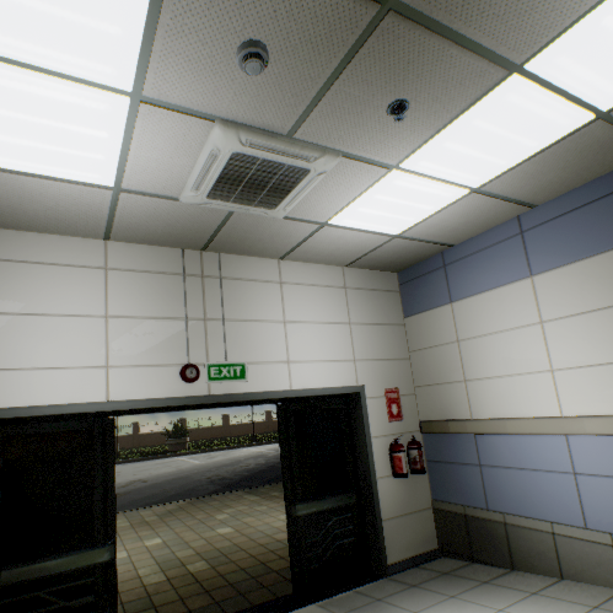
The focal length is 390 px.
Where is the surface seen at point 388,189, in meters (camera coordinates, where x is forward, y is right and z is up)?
(3.69, 0.71, 1.02)

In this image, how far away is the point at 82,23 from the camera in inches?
73.3

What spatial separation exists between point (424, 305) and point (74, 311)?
14.1 ft

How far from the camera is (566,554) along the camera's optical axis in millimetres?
3887

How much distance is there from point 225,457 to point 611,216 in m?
18.3

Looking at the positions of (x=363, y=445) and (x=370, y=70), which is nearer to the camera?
(x=370, y=70)

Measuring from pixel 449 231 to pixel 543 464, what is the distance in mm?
2682

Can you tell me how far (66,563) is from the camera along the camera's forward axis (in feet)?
10.0

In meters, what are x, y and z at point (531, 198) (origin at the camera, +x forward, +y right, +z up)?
(4.23, 2.20, 1.05)

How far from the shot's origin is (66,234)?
365 centimetres

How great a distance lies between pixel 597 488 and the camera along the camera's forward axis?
12.3 ft

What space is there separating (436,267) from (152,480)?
12.4 m

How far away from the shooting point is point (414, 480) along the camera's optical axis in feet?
17.0

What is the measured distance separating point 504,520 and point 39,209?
5613 mm

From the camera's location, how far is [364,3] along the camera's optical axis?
2.01 meters

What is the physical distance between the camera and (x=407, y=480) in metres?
5.11

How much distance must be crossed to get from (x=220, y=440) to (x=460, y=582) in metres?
27.6

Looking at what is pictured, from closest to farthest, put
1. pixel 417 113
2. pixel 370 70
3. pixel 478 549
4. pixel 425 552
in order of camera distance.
pixel 370 70, pixel 417 113, pixel 478 549, pixel 425 552

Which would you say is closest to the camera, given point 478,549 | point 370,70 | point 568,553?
point 370,70

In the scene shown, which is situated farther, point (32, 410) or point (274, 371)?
point (274, 371)

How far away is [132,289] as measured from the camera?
391cm

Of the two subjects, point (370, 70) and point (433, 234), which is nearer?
point (370, 70)

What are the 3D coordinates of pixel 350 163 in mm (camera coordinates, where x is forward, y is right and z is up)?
(3231, 327, 1099)
